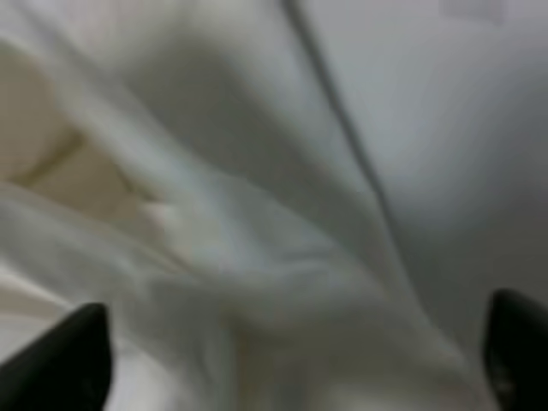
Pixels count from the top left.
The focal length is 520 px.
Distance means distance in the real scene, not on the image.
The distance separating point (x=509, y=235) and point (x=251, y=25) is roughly 0.139 m.
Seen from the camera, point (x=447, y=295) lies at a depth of 0.223 m.
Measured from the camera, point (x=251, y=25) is 0.209 m away.
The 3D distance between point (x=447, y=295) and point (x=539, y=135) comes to 0.077 m.
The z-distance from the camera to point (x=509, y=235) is 0.224 m.
